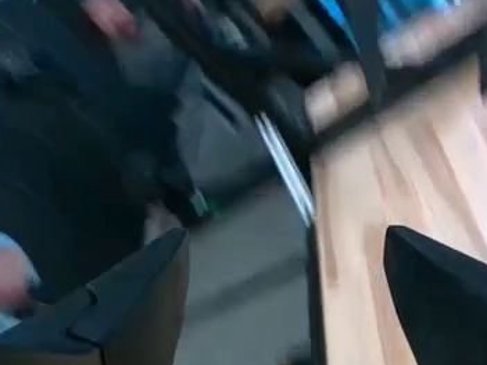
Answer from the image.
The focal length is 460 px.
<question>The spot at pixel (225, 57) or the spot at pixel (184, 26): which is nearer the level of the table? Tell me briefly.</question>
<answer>The spot at pixel (225, 57) is lower.</answer>
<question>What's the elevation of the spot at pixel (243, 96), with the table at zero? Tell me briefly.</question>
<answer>Its height is 15.1 cm.</answer>
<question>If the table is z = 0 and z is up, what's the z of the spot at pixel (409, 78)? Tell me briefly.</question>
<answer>It's 1.9 cm up.</answer>
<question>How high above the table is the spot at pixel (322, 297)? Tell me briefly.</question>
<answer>It's 0.0 cm up.</answer>
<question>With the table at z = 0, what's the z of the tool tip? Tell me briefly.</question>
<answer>The drop is 31.0 cm.</answer>
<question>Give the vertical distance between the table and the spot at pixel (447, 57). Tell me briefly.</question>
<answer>Its height is 1.9 cm.</answer>
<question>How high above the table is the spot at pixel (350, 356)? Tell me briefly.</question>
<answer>Its height is 0.0 cm.</answer>
